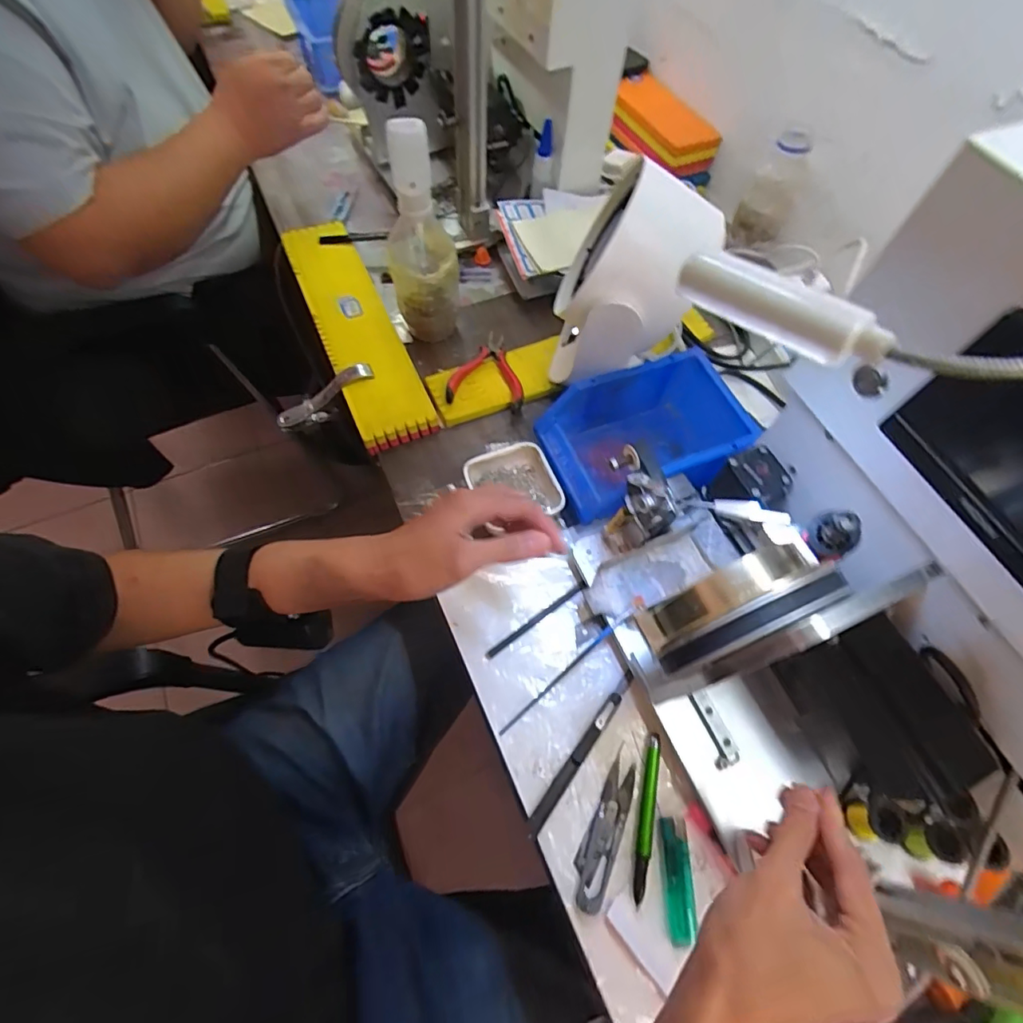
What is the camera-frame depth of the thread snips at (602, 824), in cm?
38.9
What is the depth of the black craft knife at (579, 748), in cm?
41.5
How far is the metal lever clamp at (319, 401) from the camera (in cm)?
56.6
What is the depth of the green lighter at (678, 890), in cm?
37.8
